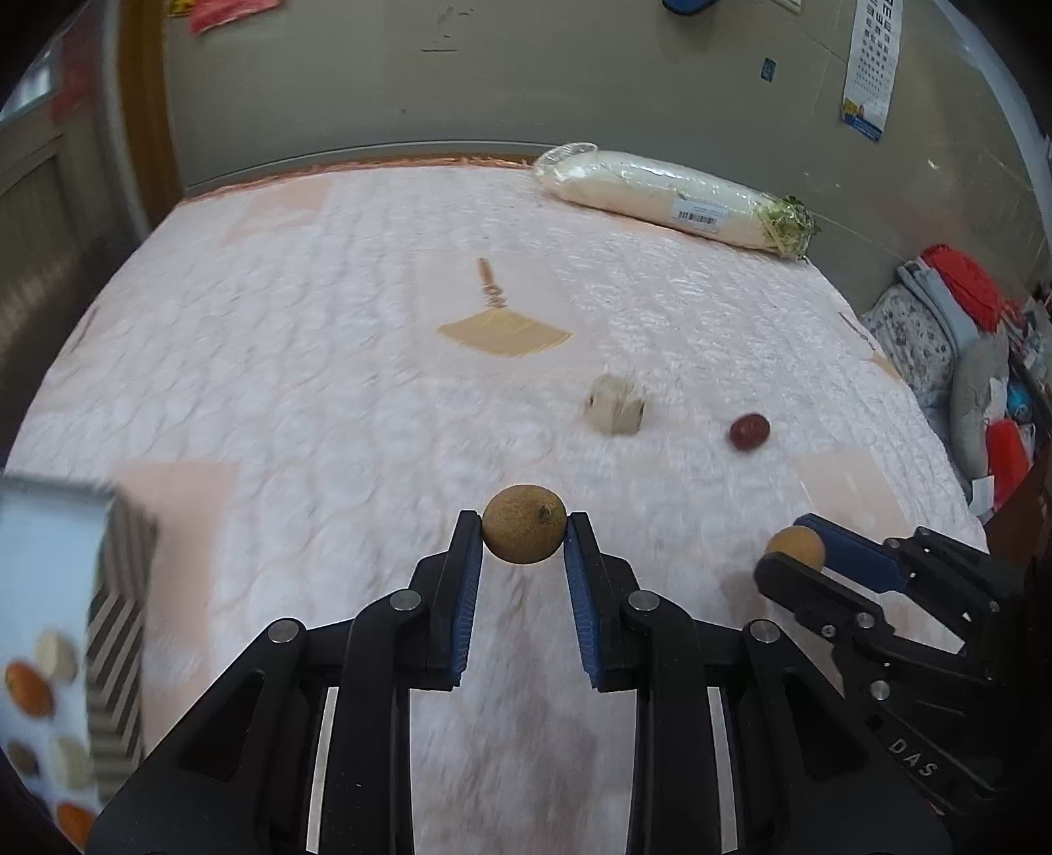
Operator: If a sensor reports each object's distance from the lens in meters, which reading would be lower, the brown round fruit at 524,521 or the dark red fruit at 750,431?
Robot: the brown round fruit
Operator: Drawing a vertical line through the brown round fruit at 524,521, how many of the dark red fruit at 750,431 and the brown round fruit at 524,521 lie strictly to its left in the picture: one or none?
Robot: none
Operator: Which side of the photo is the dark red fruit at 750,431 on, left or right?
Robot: right
